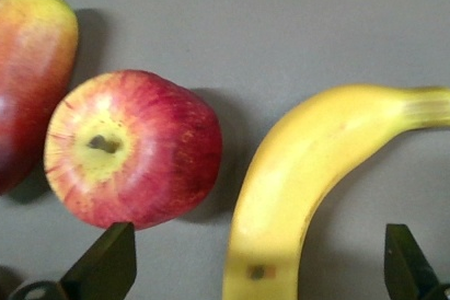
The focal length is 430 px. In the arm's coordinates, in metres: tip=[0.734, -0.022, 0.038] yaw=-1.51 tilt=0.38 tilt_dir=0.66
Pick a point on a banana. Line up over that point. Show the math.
Banana: at (300, 198)
Spot straight below the gripper: (266, 245)
Gap right in the picture ≈ 0.014 m
Gap up in the picture ≈ 0.018 m
Picture right, in the arm's axes = (cos(yaw), sin(yaw)) = (cos(-1.51), sin(-1.51)) = (0.061, -0.998)
Picture up, in the arm's axes = (-sin(yaw), cos(yaw)) = (0.998, 0.061)
Move = gap right × picture right + gap up × picture up = 0.014 × (0.061, -0.998) + 0.018 × (0.998, 0.061) = (0.019, -0.013) m
Target = tip + move = (0.734, -0.022) + (0.019, -0.013) = (0.753, -0.035) m
Distance to move = √(0.019² + (-0.013)²) = 0.023 m
Lined up before the move (within 0.02 m)? 0.023 ≥ 0.02, so no
